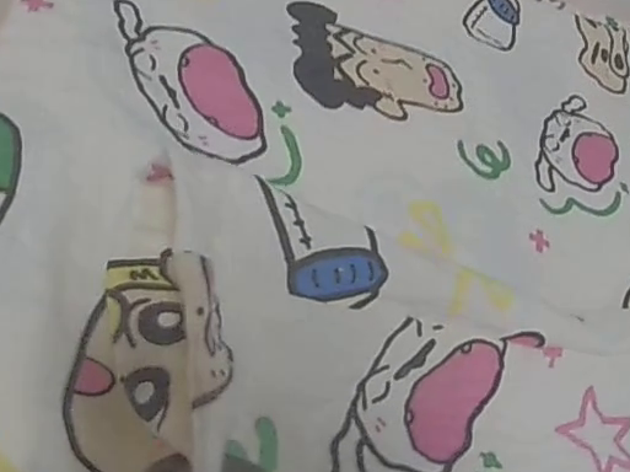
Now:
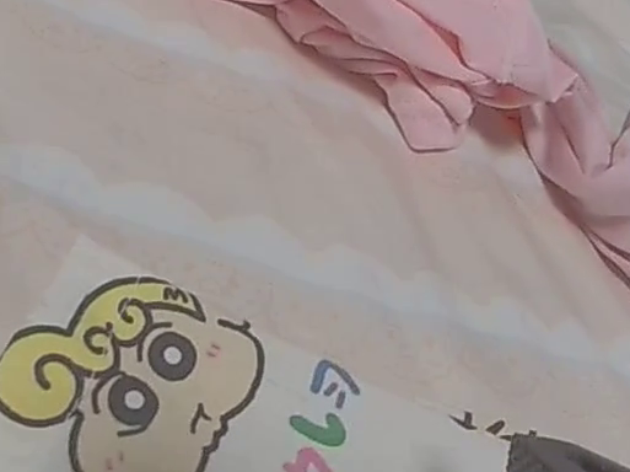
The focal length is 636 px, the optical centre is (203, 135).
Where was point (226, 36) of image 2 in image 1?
out of view
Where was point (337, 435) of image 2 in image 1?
out of view
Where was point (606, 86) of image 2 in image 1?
out of view
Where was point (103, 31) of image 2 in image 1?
out of view
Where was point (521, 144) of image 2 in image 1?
out of view
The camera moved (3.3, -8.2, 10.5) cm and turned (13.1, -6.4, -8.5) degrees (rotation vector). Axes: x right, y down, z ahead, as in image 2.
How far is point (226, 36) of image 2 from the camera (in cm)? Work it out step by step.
In image 1: out of view, so can't triangulate
Depth by eye ≈ 22.5 cm
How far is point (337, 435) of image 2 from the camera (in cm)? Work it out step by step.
In image 1: out of view, so can't triangulate
Depth by eye ≈ 11.8 cm
